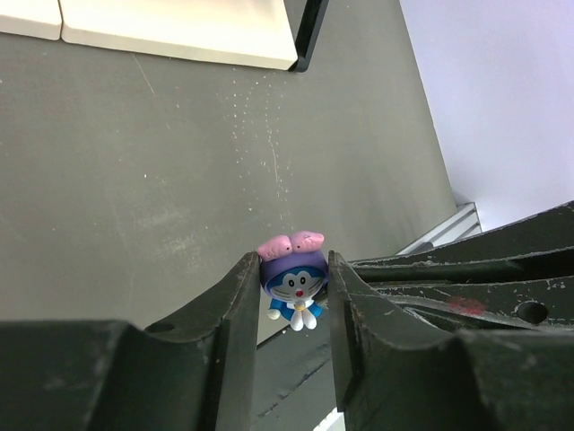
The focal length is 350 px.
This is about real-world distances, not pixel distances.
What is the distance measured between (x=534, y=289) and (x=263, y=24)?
36.6cm

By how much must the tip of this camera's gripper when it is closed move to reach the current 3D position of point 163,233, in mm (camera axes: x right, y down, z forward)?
(-115, -3, 164)

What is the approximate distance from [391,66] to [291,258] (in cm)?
56.6

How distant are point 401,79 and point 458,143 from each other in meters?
0.20

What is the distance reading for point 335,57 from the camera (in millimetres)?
505

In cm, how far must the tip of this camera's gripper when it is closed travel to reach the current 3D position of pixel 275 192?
25.7

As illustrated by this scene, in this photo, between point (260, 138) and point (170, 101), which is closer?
point (170, 101)

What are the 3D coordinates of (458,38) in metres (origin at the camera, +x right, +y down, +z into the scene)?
(0.312, -0.332, 0.648)

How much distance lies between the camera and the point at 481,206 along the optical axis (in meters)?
0.72

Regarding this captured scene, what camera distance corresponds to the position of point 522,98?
2.002 feet

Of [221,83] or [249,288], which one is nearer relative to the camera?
[249,288]

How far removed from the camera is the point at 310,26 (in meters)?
0.41

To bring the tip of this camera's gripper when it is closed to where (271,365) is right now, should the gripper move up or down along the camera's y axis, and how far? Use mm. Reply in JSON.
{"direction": "down", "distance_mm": 21}

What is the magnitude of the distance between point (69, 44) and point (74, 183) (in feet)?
0.38

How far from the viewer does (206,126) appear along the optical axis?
0.35 meters

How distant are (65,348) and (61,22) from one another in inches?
12.31

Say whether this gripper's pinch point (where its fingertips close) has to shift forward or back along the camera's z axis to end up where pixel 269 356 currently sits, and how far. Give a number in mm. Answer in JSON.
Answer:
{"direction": "back", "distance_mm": 61}

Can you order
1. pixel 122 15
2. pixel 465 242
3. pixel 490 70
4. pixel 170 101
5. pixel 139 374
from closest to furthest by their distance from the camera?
1. pixel 139 374
2. pixel 465 242
3. pixel 122 15
4. pixel 170 101
5. pixel 490 70

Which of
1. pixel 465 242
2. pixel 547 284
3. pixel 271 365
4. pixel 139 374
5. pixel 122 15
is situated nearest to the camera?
pixel 139 374

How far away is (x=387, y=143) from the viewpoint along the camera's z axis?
0.56m

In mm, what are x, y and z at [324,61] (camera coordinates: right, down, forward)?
(46, -215, 487)

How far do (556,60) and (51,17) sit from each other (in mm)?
690

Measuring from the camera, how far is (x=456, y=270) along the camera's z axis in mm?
140

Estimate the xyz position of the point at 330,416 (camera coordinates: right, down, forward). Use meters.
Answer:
(0.008, 0.042, 0.073)

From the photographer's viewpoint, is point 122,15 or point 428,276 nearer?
point 428,276

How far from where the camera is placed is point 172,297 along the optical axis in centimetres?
31.0

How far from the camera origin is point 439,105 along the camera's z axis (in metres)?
0.70
